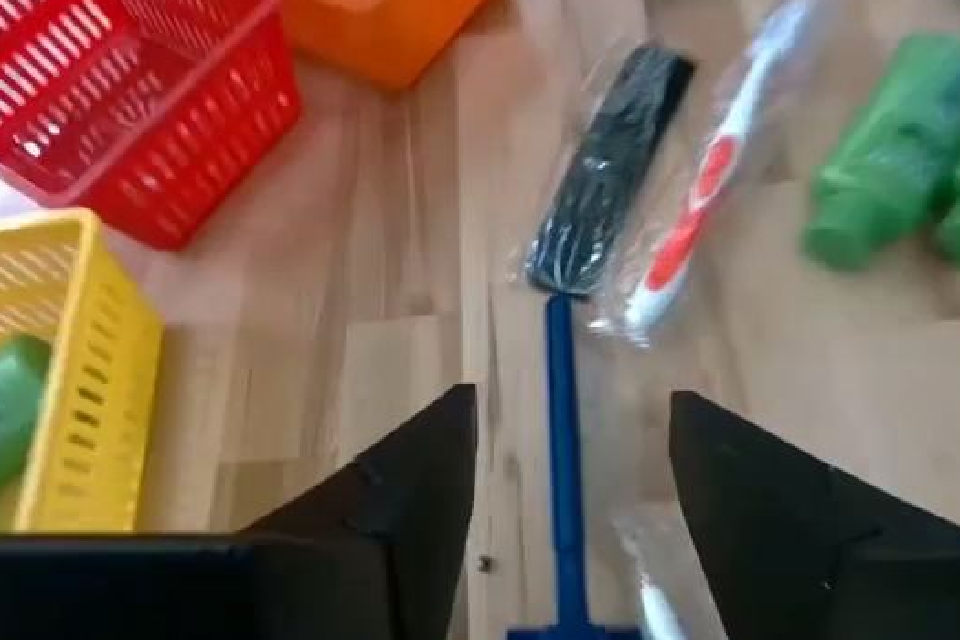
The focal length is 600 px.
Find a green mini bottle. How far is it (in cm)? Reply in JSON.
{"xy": [880, 180], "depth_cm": 23.5}
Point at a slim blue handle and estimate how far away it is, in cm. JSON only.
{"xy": [560, 339], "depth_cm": 23.6}
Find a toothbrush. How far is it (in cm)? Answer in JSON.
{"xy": [657, 289], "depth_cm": 25.2}
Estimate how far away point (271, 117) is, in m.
0.299
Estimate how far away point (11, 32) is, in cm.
30.1
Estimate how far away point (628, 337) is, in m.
0.245
